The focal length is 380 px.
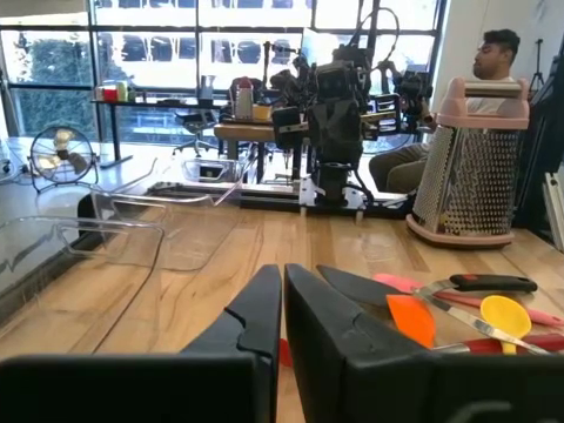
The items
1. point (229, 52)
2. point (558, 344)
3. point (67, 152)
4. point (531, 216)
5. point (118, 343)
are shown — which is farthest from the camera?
point (229, 52)

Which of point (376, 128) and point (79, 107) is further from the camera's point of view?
point (79, 107)

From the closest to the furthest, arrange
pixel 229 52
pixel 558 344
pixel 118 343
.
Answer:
pixel 118 343, pixel 558 344, pixel 229 52

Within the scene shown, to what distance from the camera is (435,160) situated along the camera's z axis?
25.12 inches

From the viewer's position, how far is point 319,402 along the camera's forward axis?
7.3 cm

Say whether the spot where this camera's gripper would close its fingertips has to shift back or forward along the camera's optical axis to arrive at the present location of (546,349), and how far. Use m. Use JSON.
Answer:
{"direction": "forward", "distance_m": 0.278}

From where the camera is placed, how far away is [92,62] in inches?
164.83

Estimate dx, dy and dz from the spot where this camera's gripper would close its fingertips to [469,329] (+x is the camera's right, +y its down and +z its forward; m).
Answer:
(0.202, 0.108, 0.318)

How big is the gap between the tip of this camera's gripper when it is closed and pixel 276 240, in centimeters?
51.9

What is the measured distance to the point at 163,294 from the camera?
452mm

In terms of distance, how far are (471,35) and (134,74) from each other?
11.914ft

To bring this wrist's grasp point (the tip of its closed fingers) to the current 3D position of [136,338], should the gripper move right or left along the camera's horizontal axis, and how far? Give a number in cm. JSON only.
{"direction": "left", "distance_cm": 14.6}

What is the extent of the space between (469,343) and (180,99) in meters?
4.33

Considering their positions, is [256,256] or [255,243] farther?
[255,243]

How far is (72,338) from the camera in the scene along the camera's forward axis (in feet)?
1.18

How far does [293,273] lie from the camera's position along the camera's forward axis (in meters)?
0.10

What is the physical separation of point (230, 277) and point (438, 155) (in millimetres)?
384

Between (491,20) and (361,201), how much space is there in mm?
4250

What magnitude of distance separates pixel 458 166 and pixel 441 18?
415.5cm

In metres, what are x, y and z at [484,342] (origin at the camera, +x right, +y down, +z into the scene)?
(0.192, 0.125, 0.377)

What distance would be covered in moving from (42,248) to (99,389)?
0.54 metres

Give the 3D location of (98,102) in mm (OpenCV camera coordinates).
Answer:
(-2106, -1246, 4183)

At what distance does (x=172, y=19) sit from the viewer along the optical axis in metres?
4.03

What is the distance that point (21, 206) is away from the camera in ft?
10.92

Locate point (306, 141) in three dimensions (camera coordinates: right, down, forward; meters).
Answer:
(0.042, -0.128, 0.704)

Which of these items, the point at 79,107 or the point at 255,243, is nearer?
the point at 255,243

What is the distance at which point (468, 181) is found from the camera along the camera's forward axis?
623mm
